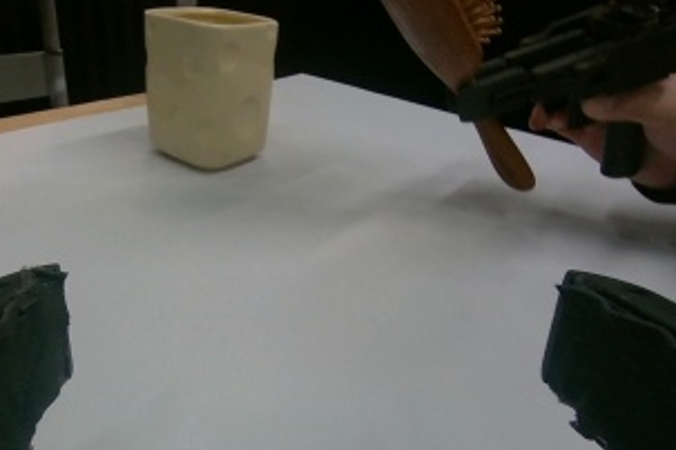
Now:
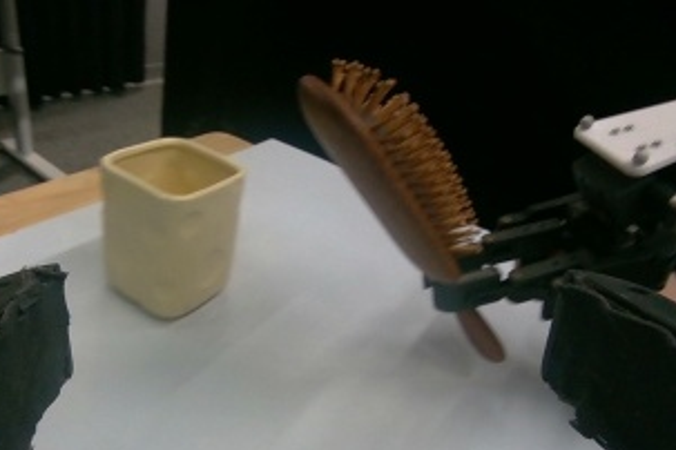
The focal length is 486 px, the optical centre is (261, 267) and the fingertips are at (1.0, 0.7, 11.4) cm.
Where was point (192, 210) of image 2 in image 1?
[230, 41]
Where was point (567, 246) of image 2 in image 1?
[589, 43]
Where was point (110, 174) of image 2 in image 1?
[153, 18]
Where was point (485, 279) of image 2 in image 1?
[507, 79]
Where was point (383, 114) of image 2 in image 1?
out of view
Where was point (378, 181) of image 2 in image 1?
out of view
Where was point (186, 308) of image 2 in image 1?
[226, 160]
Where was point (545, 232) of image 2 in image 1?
[567, 40]
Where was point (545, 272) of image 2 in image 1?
[568, 63]
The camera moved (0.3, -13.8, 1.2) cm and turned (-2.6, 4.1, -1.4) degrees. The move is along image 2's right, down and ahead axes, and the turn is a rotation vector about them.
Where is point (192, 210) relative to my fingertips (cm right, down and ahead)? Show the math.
Match in image 1: (230, 41)
Lens distortion: small
Without the rotation = (230, 41) rotated by (2.6, -4.1, 1.4) degrees = (200, 11)
Disparity in y = 11 - 210 = -199 px
Pixels from centre = 11 - 267 = -256 px
Depth = (focal length × move down - pixels from centre × move ahead) / disparity = (486 × (-13.8) - (-256) × 1.2) / (-199) = (-6706.8 - (-307.2)) / (-199) = -6399.6 / (-199) = 32.2 cm
Right of the camera = (x - centre x) × depth / focal length = (192 - 261) × 32.2 / 486 = -4.6 cm
Down from the camera = (y - centre y) × depth / focal length = (210 - 267) × 32.2 / 486 = -3.8 cm
From the fingertips = (right, down, depth) - fingertips = (-4.6, -3.8, 32.2) - (1.0, 0.7, 11.4) = (-5.6, -4.5, 20.8) cm
Is that point where the fingertips would close? no
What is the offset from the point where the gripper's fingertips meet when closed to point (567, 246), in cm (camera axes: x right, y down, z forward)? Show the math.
Match in image 1: (589, 43)
Lens distortion: small
Without the rotation = (589, 43) rotated by (2.6, -4.1, 1.4) degrees = (552, 34)
Disparity in y = 34 - 246 = -212 px
Pixels from centre = 34 - 267 = -233 px
Depth = (focal length × move down - pixels from centre × move ahead) / disparity = (486 × (-13.8) - (-233) × 1.2) / (-212) = (-6706.8 - (-279.6)) / (-212) = -6427.2 / (-212) = 30.3 cm
Right of the camera ≈ 19.3 cm
Down from the camera ≈ -1.4 cm
From the fingertips = (right, down, depth) - fingertips = (19.3, -1.4, 30.3) - (1.0, 0.7, 11.4) = (18.3, -2.1, 18.9) cm
Is that point where the fingertips would close? no
